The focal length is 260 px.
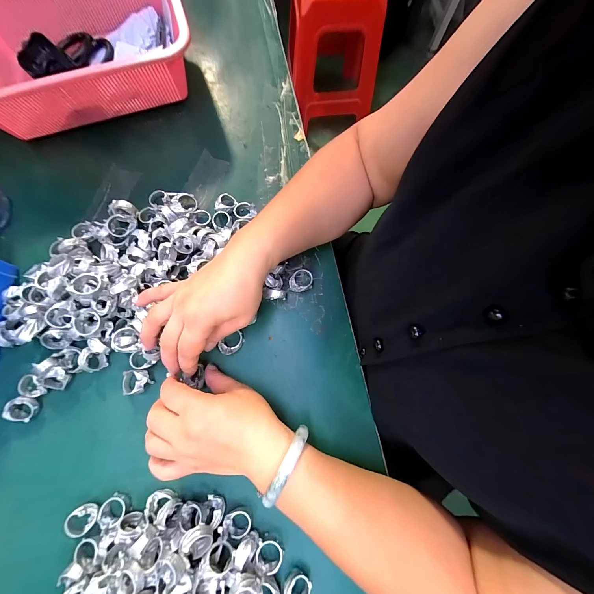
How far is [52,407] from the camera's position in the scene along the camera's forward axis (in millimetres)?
289

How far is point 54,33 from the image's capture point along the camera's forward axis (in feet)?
1.313

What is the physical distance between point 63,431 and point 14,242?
0.807 feet

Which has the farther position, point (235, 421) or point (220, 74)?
point (220, 74)

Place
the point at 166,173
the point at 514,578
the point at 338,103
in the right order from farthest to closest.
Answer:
1. the point at 338,103
2. the point at 166,173
3. the point at 514,578

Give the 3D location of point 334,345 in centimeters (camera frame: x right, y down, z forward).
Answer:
(4.4, 5.7, 30.5)

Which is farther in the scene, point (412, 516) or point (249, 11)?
point (249, 11)

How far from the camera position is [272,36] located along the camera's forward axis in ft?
1.389

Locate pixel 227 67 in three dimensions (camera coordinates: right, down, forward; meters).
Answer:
(-0.109, -0.358, 0.410)

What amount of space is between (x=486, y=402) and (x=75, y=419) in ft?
1.277

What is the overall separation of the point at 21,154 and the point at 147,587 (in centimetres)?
53.2

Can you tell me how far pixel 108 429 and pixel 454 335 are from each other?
351 mm

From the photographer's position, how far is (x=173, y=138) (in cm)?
37.3

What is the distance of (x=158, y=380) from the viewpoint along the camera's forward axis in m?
0.298

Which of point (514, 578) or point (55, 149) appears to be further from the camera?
point (55, 149)

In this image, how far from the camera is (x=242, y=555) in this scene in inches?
9.38

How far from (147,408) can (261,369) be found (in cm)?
13.2

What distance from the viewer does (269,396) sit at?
289 millimetres

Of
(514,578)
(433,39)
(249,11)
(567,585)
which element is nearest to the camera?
(567,585)

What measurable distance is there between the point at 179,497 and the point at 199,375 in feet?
0.381

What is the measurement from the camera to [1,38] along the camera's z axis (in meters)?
0.377

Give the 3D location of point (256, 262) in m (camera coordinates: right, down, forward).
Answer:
(-0.038, -0.032, 0.243)

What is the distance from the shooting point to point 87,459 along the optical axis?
0.918 feet
